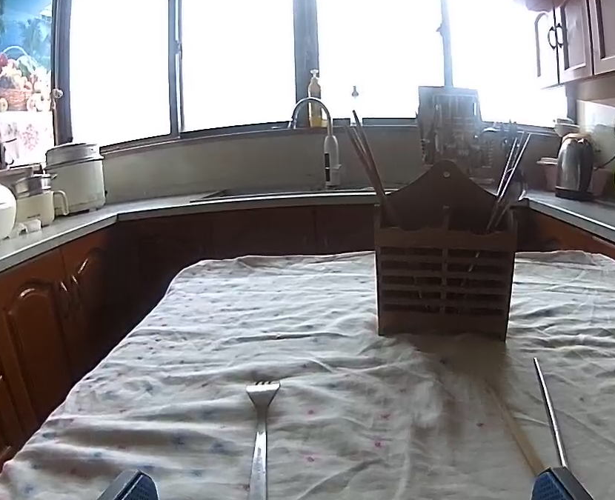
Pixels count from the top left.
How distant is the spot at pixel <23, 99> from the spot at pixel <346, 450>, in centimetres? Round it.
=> 234 centimetres
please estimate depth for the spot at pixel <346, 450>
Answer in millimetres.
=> 286 millimetres
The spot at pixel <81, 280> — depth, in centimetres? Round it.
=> 133 centimetres
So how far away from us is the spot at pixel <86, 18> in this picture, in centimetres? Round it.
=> 213 centimetres
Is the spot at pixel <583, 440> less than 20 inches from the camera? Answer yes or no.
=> Yes
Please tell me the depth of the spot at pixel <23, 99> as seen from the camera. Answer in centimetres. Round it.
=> 188 centimetres
